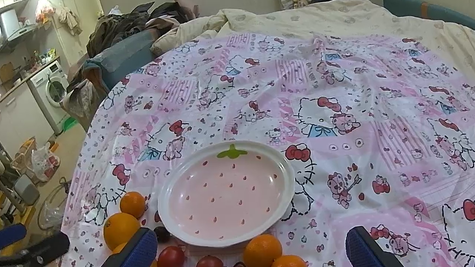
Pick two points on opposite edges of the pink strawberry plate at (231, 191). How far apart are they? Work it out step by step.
Real size ≈ 19.5 cm
Edges: (164, 224), (287, 163)
Apparent size = √((287 - 164)² + (224 - 163)²) = 137 px
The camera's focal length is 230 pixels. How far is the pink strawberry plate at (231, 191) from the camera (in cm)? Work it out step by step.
Distance = focal length · real size / apparent size = 230 · 19.5 / 137 = 32.7 cm
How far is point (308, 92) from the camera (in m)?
0.49
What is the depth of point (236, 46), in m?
0.72
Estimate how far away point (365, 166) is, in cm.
30.9
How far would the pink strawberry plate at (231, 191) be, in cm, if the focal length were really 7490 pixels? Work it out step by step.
Distance = focal length · real size / apparent size = 7490 · 19.5 / 137 = 1066.1 cm
